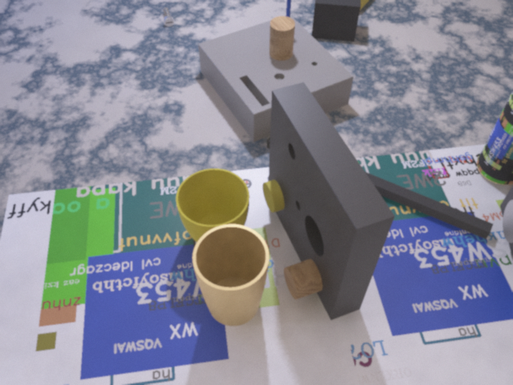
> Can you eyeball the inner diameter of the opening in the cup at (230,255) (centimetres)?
6.1
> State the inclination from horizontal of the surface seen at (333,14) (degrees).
90
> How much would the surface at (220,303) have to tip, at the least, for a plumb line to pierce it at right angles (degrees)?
86
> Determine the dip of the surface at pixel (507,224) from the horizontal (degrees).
90
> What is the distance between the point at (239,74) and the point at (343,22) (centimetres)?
20.5
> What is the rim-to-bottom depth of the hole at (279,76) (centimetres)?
0.7
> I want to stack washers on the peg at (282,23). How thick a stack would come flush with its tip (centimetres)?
4.5
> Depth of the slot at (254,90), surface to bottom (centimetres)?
1.8
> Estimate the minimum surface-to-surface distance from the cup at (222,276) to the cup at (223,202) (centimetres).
1.6
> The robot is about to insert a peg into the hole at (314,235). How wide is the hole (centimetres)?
4.0
